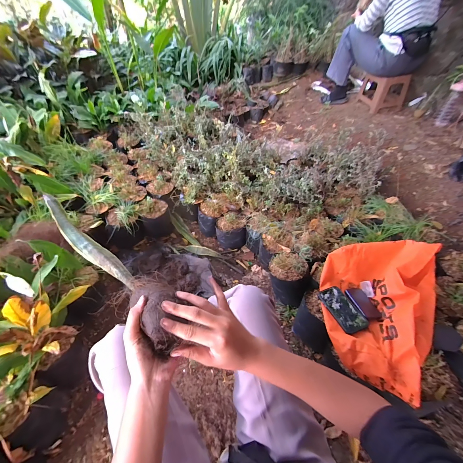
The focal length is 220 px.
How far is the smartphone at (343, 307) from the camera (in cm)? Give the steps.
Edge pixels: (327, 288), (361, 331)
True size parallel to the image plane ≈ 16.4 cm
Size in pixels = √((361 - 327)² + (331 - 288)²) = 55 px
Distance from the camera = focal length · true size / size in pixels = 220 · 16.4 / 55 = 65.6 cm
